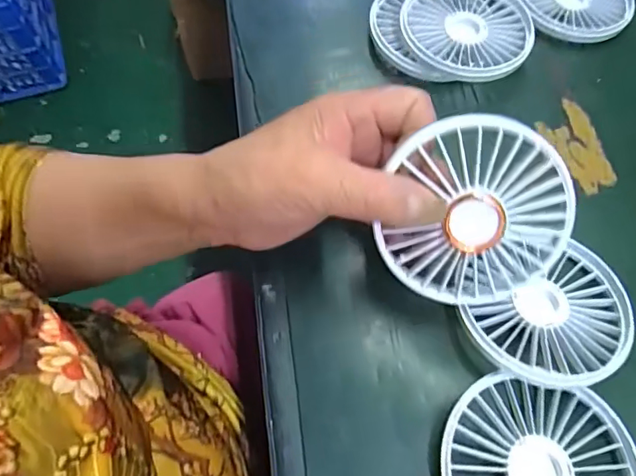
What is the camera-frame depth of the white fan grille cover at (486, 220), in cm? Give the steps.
Edge pixels: (372, 224), (574, 224)
Physical span across the line of sight: about 9.1 cm
Span in the image = 574 - 372 = 202 px
Focal length: about 500 px
Distance = focal length * physical span / span in the image = 500 * 9.1 / 202 = 22.5 cm
